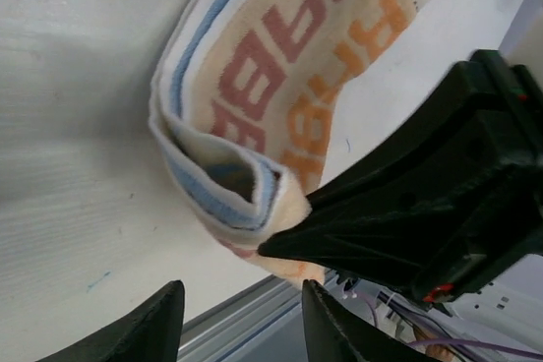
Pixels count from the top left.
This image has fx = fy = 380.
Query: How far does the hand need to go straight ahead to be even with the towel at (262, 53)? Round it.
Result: approximately 12 cm
